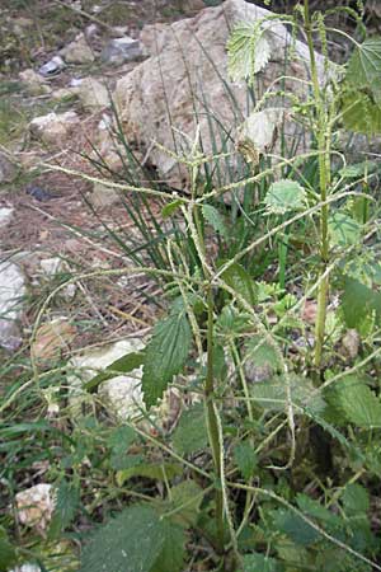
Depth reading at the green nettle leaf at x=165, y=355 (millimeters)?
798
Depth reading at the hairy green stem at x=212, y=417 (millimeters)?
853
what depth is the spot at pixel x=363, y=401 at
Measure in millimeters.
914
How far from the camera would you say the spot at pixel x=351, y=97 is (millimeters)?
916
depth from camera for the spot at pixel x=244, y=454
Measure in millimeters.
881
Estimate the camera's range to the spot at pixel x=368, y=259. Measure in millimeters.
911
